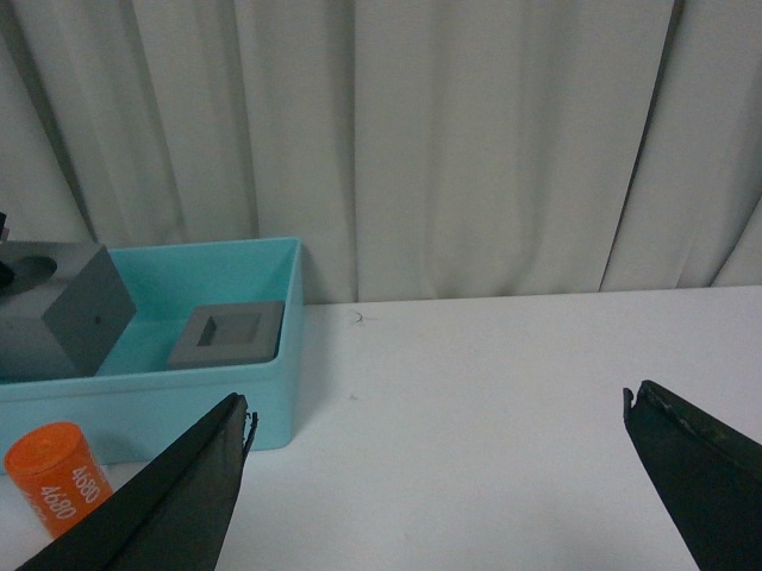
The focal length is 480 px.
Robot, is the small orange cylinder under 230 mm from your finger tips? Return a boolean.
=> False
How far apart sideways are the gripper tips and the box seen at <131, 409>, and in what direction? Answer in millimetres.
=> Best guess: 207 mm left.
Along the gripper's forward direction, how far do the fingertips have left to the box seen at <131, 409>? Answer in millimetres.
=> 199 mm ahead.
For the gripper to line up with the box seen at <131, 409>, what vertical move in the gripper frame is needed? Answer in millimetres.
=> Roughly 199 mm down.
